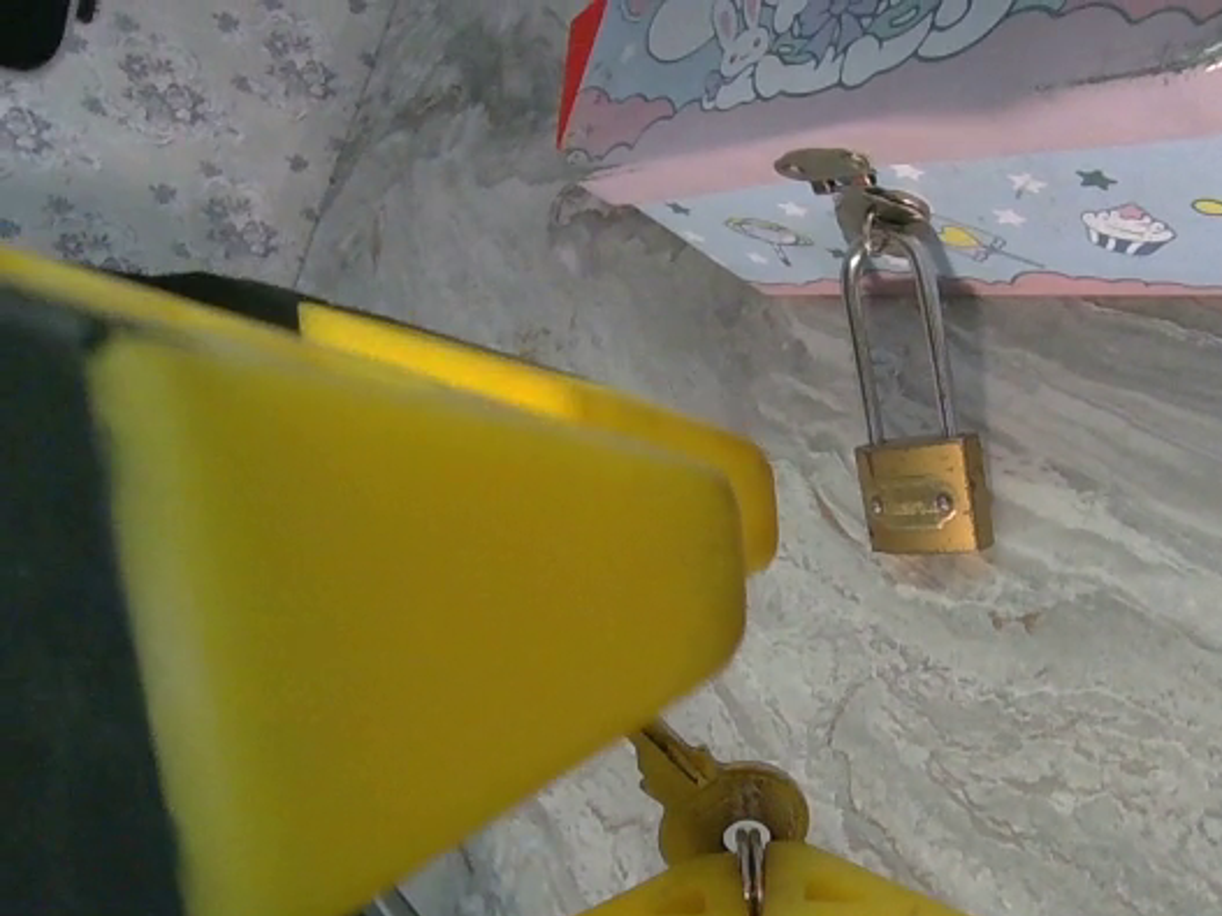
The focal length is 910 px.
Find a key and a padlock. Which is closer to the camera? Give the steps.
Key: at (703, 794), depth ≈ 8.8 cm
Padlock: at (924, 485), depth ≈ 20.1 cm
Depths: 8.8 < 20.1
Closer to the camera: key
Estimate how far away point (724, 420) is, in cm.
27.8
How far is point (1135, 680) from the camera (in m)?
0.179
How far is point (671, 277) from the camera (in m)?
0.314
